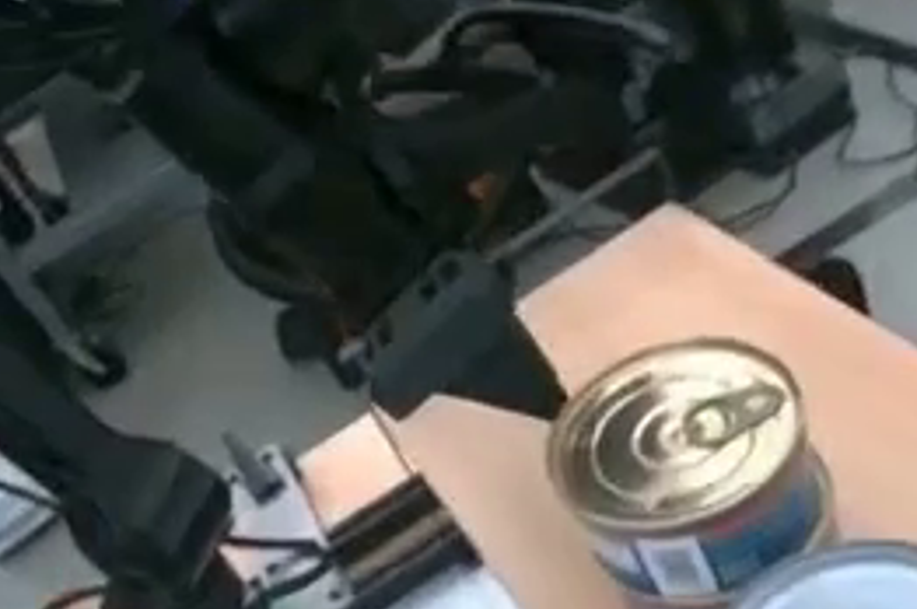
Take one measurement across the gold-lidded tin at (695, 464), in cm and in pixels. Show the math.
True size ≈ 7.9 cm
Endpoints: (588, 529), (798, 403)
Apparent size = √((798 − 588)² + (529 − 403)²) = 245 px
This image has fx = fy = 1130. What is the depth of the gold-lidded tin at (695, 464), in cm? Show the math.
Distance = focal length × true size / apparent size = 1130 × 7.9 / 245 = 36.4 cm
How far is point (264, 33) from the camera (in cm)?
35.5
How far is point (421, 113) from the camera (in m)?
0.417
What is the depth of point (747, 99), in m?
2.271
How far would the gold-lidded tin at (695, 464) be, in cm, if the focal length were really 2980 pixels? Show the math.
Distance = focal length × true size / apparent size = 2980 × 7.9 / 245 = 96.1 cm
